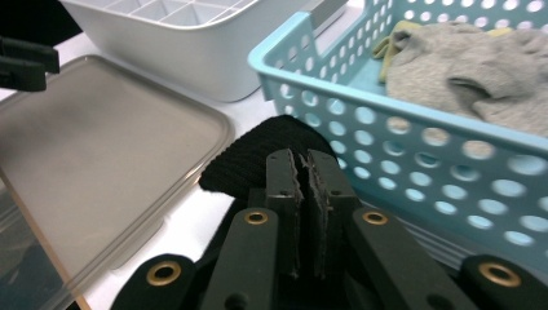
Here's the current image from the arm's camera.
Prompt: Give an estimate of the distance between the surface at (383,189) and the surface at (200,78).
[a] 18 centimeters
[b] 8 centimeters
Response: [a] 18 centimeters

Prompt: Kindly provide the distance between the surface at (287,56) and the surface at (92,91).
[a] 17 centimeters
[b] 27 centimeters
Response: [b] 27 centimeters

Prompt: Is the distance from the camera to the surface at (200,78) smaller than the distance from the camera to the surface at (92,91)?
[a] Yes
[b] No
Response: [a] Yes

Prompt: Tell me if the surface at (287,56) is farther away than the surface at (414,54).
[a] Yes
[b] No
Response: [b] No

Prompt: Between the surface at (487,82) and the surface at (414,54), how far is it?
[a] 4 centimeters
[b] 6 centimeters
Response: [b] 6 centimeters

